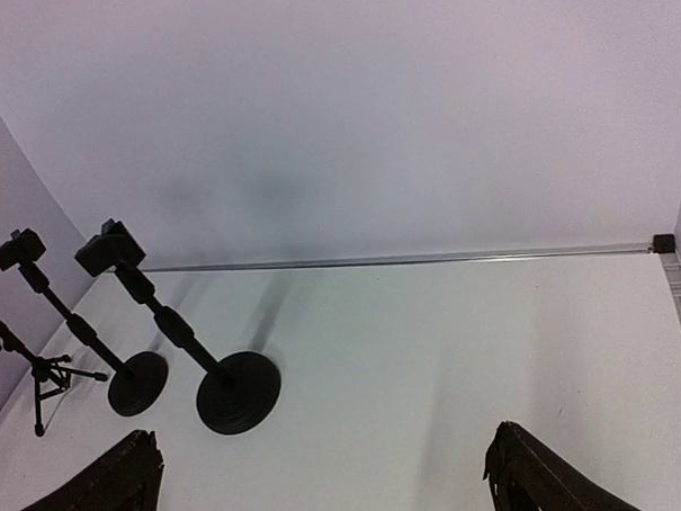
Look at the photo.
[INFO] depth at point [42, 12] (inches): 15.7
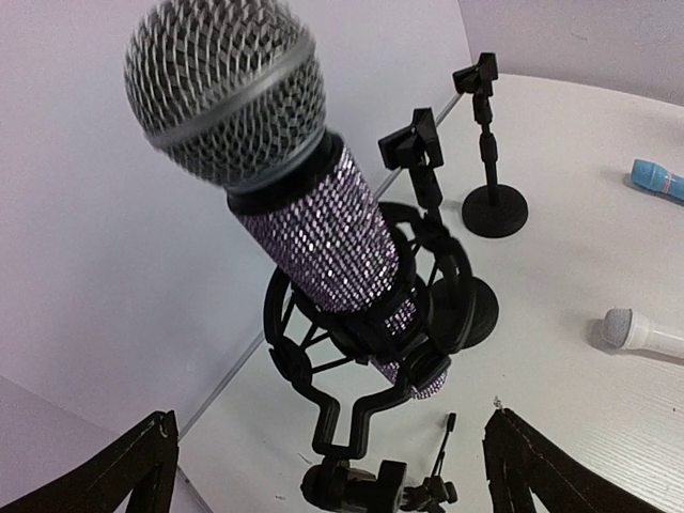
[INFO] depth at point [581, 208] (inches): 18.9
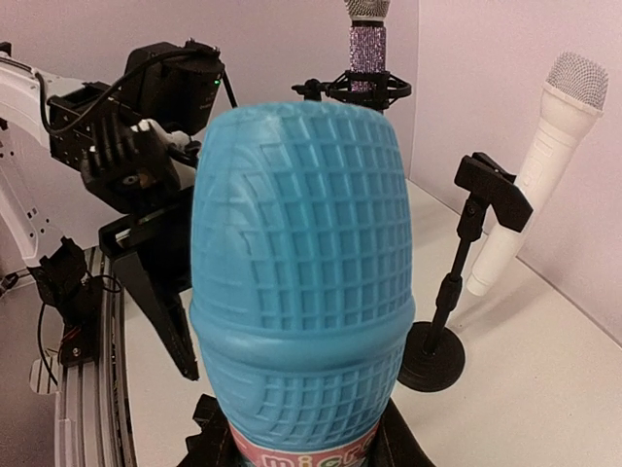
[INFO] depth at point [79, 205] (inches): 22.2
